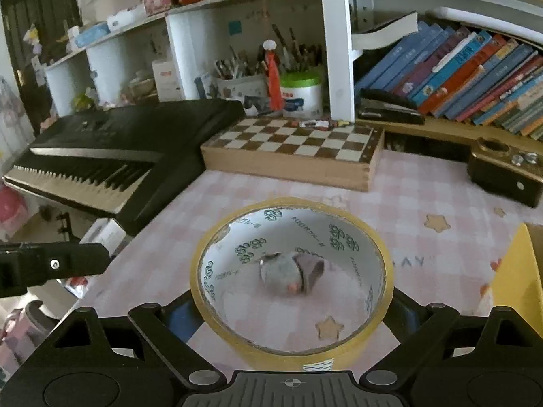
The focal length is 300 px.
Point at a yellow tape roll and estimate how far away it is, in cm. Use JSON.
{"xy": [283, 224], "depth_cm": 14.2}
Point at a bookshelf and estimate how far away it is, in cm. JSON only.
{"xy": [435, 129], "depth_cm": 48.7}
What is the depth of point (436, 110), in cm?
51.0
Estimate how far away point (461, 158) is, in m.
0.487
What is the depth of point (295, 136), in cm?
47.7
